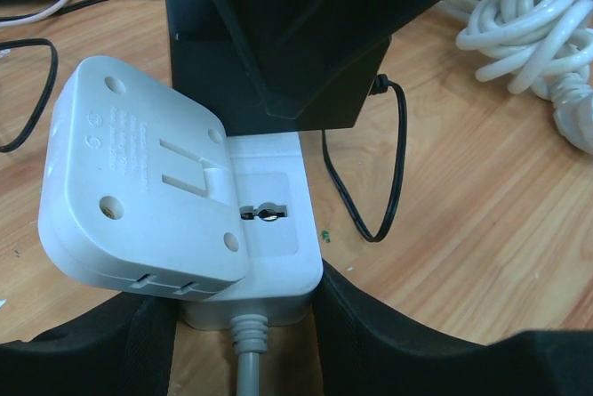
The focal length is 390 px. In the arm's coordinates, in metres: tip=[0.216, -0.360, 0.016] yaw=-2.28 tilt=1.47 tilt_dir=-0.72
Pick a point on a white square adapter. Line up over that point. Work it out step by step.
White square adapter: pixel (175, 214)
Spot straight below the gripper: (250, 265)
Offset right in the image ≈ -0.021 m
Offset up in the image ≈ -0.012 m (measured parallel to the ground, though from here the point appears above the landing spot)
Image right, in the arm's axes = (cos(yaw), sin(yaw)) = (cos(-2.28), sin(-2.28)) = (-0.651, -0.759)
Image up, in the arm's axes = (-sin(yaw), cos(yaw)) = (0.759, -0.651)
Move = offset right · image right + offset up · image up = -0.021 · (-0.651, -0.759) + (-0.012) · (0.759, -0.651) = (0.005, 0.024) m
Goal = tip + move = (0.216, -0.360) + (0.005, 0.024) = (0.221, -0.336) m
Length of the move = √(0.005² + 0.024²) = 0.025 m
Lined up before moving (within 0.02 m)? 0.025 ≥ 0.02, so no
